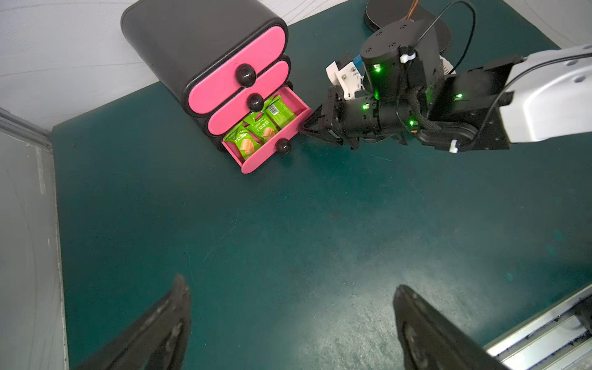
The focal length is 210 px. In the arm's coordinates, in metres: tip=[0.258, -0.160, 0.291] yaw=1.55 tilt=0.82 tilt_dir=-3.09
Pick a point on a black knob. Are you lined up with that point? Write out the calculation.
Black knob: pixel (283, 145)
Spot straight below the gripper: (305, 270)
Gap right in the image ≈ -0.036 m
Gap up in the image ≈ 0.206 m
Image right, in the arm's axes = (cos(yaw), sin(yaw)) = (cos(1.55), sin(1.55)) = (0.021, 1.000)
Image up, in the arm's axes = (-sin(yaw), cos(yaw)) = (-1.000, 0.021)
Move = gap right × image right + gap up × image up = -0.036 × (0.021, 1.000) + 0.206 × (-1.000, 0.021) = (-0.207, -0.032) m
New position = tip + move = (0.258, -0.160) + (-0.207, -0.032) = (0.051, -0.192) m
Distance to move = √((-0.207)² + (-0.032)²) = 0.209 m
Lined up (within 0.02 m)? 0.209 ≥ 0.02, so no
